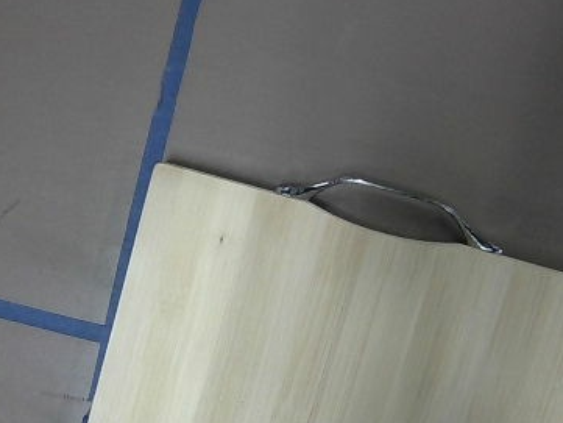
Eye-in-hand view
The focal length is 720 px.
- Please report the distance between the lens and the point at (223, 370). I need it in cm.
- 36.7 cm.
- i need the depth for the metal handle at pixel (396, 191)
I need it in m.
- 0.372 m.
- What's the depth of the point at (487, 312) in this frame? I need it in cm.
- 35.9 cm.
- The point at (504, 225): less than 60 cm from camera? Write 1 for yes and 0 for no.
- 1
